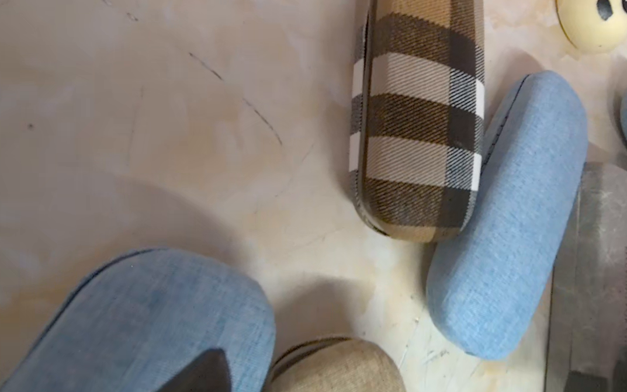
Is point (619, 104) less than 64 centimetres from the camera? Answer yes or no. yes
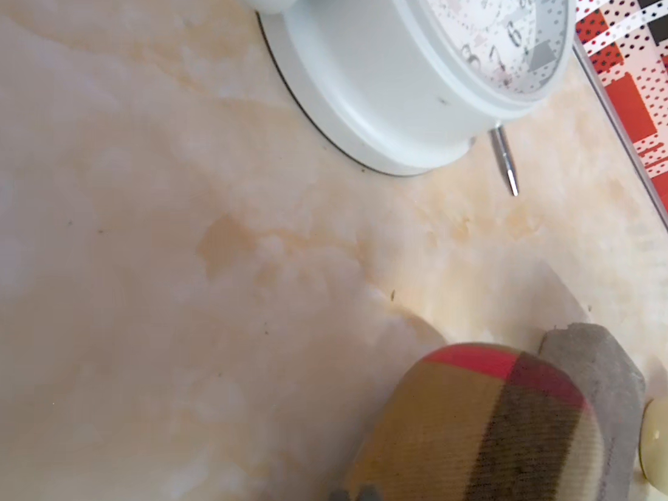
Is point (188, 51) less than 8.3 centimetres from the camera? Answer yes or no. no
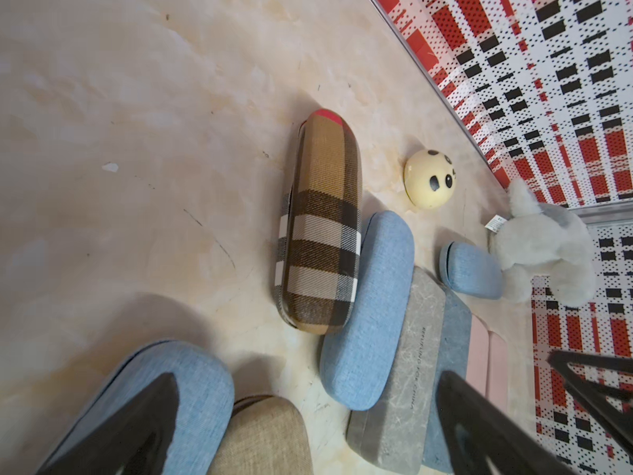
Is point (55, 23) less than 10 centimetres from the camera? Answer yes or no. no
